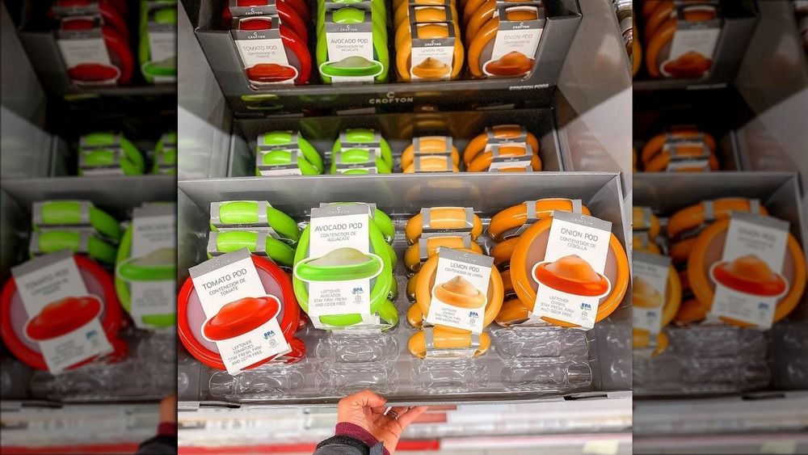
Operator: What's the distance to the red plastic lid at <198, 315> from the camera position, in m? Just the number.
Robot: 0.573
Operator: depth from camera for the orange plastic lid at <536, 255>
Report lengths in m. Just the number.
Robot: 0.581
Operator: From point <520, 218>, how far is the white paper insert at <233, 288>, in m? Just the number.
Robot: 0.287
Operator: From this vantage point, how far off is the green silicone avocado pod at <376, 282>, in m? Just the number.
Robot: 0.563
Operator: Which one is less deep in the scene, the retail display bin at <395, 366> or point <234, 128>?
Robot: retail display bin at <395, 366>
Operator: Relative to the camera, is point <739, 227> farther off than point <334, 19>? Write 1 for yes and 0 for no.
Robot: 0
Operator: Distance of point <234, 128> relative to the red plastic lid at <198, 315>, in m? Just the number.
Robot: 0.275
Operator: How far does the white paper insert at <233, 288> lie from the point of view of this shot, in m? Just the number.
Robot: 0.571
